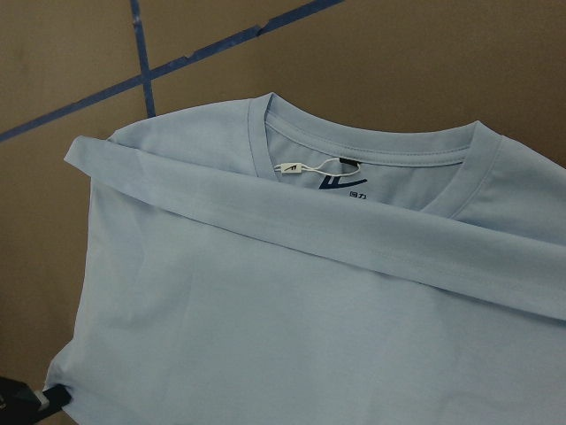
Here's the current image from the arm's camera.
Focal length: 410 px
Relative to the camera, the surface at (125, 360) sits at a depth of 39.3 centimeters.
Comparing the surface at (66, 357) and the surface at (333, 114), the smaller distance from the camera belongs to the surface at (333, 114).
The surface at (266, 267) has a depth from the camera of 33.8 centimeters.
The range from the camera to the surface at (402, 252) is 29.5 centimeters.
